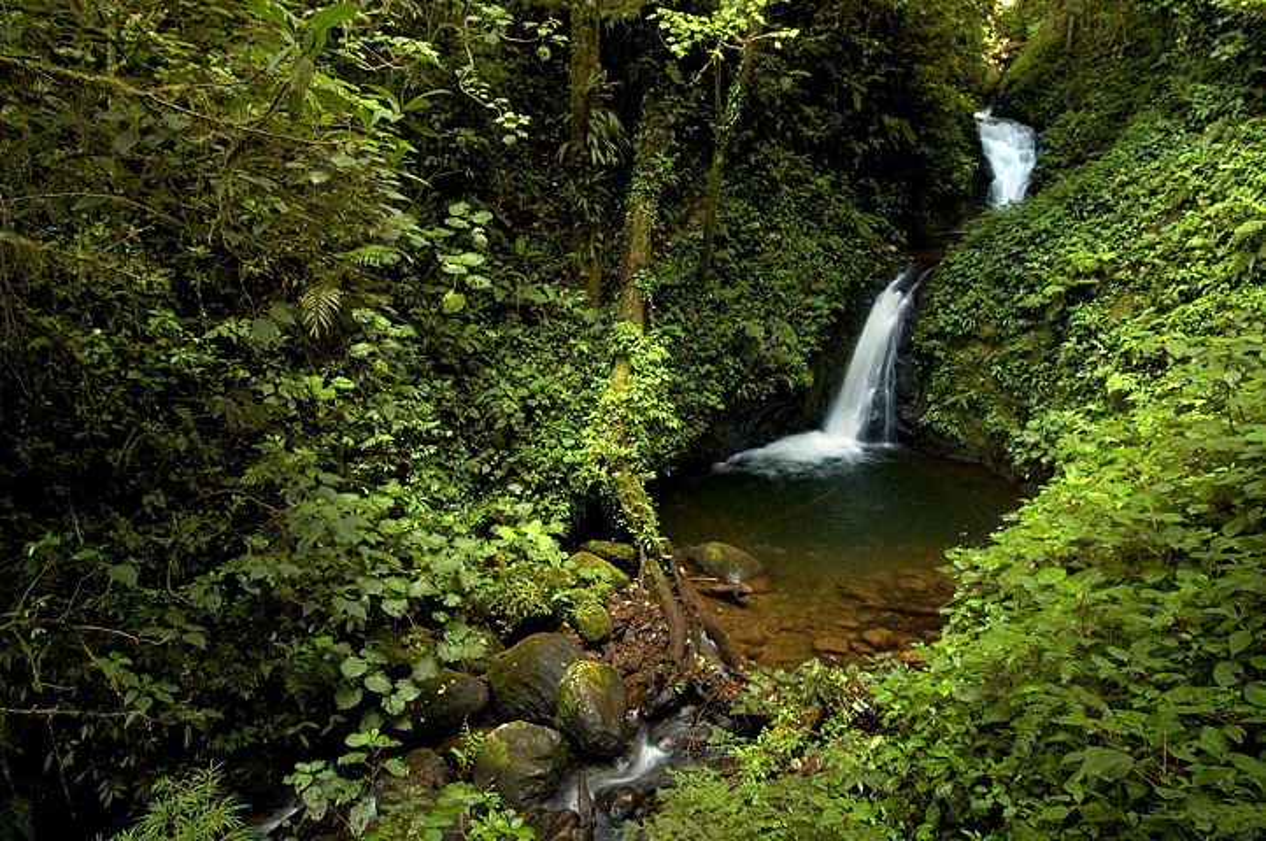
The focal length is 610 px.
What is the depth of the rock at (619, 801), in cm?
392.4
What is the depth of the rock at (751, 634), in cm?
569.1
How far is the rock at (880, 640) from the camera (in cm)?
561.7
